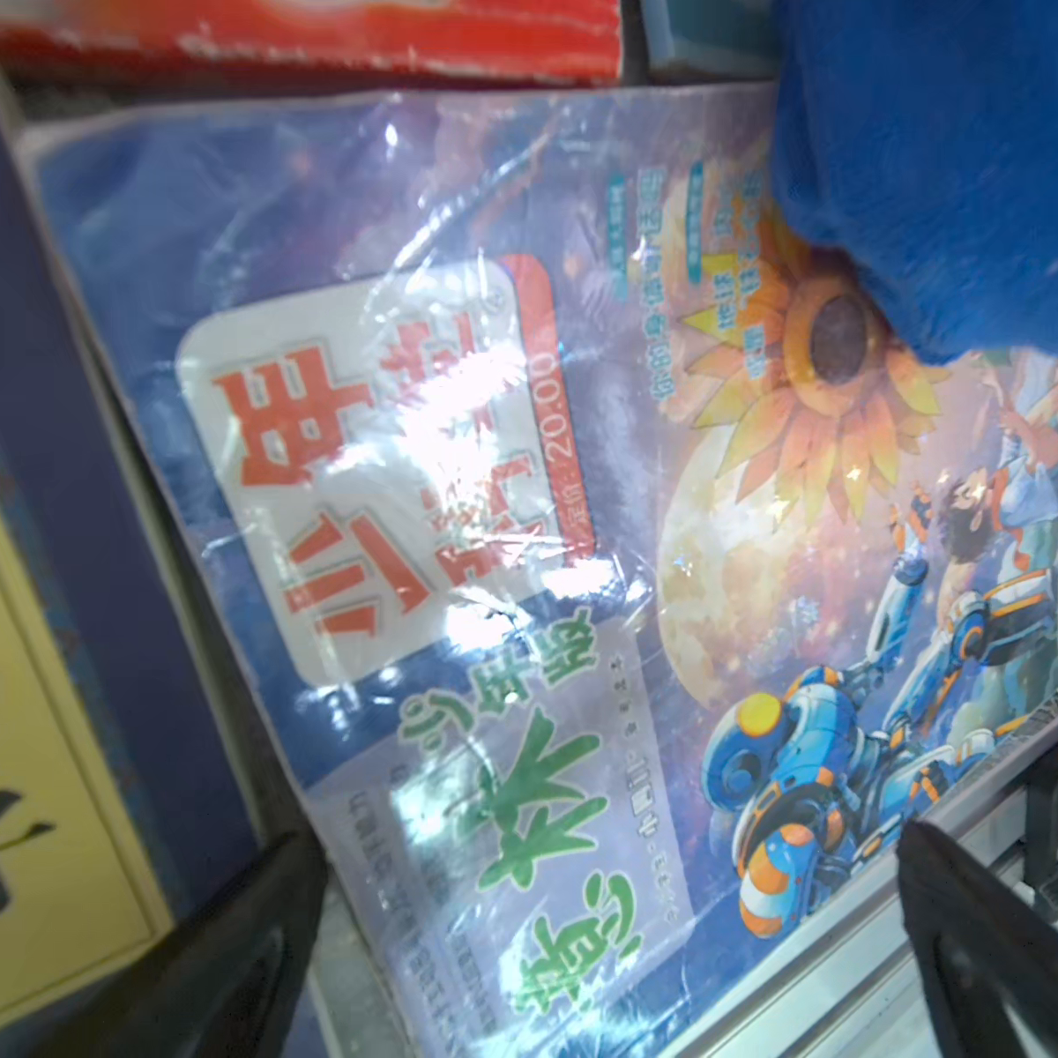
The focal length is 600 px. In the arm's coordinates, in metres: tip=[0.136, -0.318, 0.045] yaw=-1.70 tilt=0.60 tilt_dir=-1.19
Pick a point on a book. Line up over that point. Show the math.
Book: at (10, 813)
Spot straight below the gripper: (543, 769)
Gap right in the image ≈ -0.073 m
Gap up in the image ≈ 0.023 m, ignoring height (the point only appears below the landing spot because of the viewpoint)
Image right, in the arm's axes = (cos(yaw), sin(yaw)) = (cos(-1.70), sin(-1.70)) = (-0.129, -0.992)
Image up, in the arm's axes = (-sin(yaw), cos(yaw)) = (0.992, -0.129)
Move = gap right × image right + gap up × image up = -0.073 × (-0.129, -0.992) + 0.023 × (0.992, -0.129) = (0.032, 0.069) m
New position = tip + move = (0.136, -0.318) + (0.032, 0.069) = (0.168, -0.249) m
Distance to move = √(0.032² + 0.069²) = 0.076 m
Lined up to begin with (within 0.02 m)? 0.076 ≥ 0.02, so no
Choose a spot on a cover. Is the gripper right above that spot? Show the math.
Cover: at (650, 570)
Spot straight below the gripper: (543, 769)
Gap right in the image ≈ 0.024 m
Gap up in the image ≈ 0.035 m
Image right, in the arm's axes = (cos(yaw), sin(yaw)) = (cos(-1.70), sin(-1.70)) = (-0.129, -0.992)
Image up, in the arm's axes = (-sin(yaw), cos(yaw)) = (0.992, -0.129)
Move = gap right × image right + gap up × image up = 0.024 × (-0.129, -0.992) + 0.035 × (0.992, -0.129) = (0.032, -0.028) m
New position = tip + move = (0.136, -0.318) + (0.032, -0.028) = (0.168, -0.346) m
Distance to move = √(0.032² + (-0.028)²) = 0.043 m
Lined up (within 0.02 m)? 0.043 ≥ 0.02, so no
